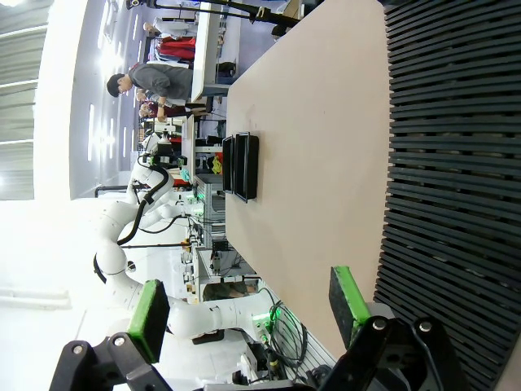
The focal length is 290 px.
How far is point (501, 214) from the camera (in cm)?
17.2
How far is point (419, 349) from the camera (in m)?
0.086
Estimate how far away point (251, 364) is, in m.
1.172
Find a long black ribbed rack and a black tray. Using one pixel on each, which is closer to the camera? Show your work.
Long black ribbed rack: pixel (449, 268), depth ≈ 22.0 cm
Black tray: pixel (247, 142), depth ≈ 78.6 cm
Comparison: 22.0 < 78.6
Answer: long black ribbed rack
